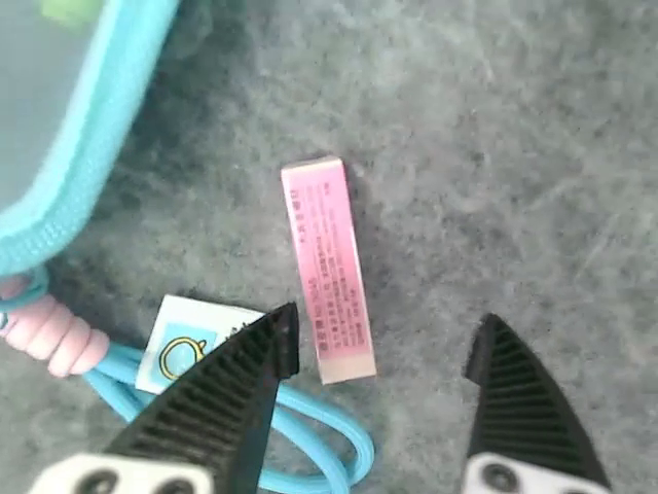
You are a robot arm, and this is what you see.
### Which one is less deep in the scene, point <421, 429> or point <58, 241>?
point <58, 241>

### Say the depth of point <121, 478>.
approx. 6.9 cm

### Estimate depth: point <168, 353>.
approx. 13.0 cm

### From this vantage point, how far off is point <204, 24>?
approx. 11.7 cm

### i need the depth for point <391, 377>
approx. 14.4 cm

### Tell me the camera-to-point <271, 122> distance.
approx. 12.4 cm

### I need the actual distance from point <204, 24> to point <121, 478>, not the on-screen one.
approx. 10.3 cm

